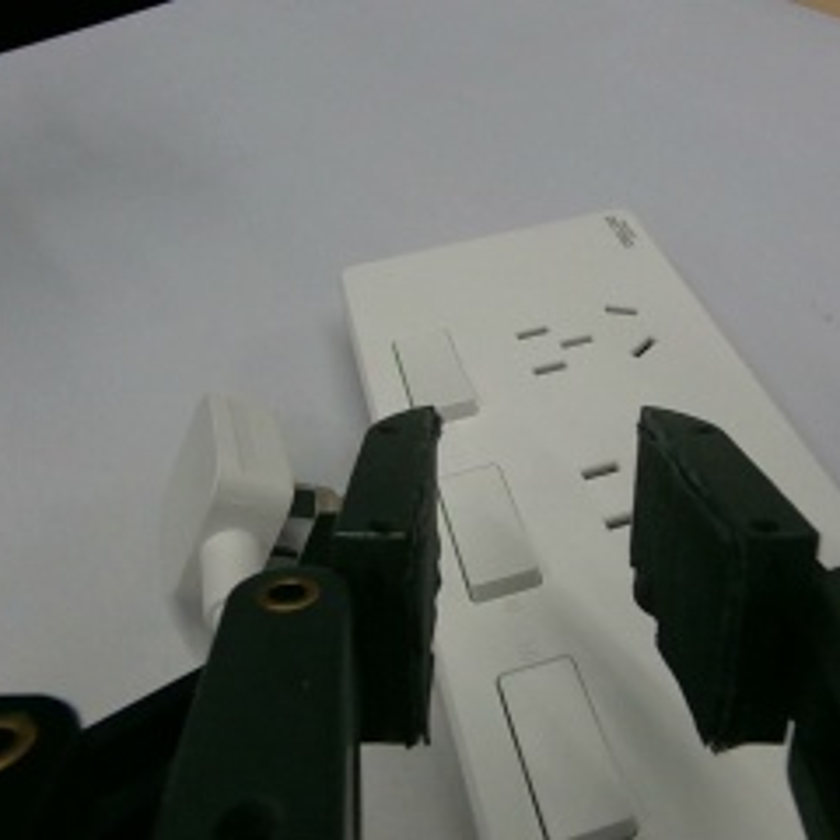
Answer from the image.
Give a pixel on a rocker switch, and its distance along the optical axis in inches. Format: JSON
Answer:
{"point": [495, 526], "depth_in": 5.8}
